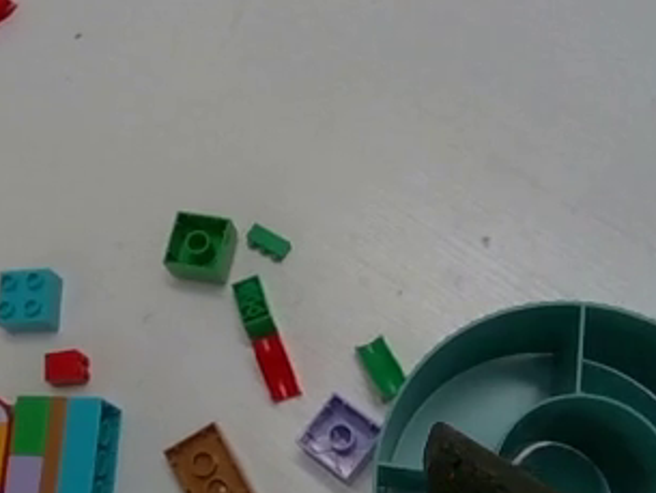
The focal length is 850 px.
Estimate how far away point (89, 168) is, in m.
0.513
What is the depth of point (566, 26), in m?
0.471
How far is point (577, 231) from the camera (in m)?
0.438
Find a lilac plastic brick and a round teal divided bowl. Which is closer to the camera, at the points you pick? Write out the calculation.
Lilac plastic brick: at (338, 442), depth ≈ 42.6 cm
Round teal divided bowl: at (605, 362), depth ≈ 38.2 cm
Compare the depths: 38.2 < 42.6
Answer: round teal divided bowl
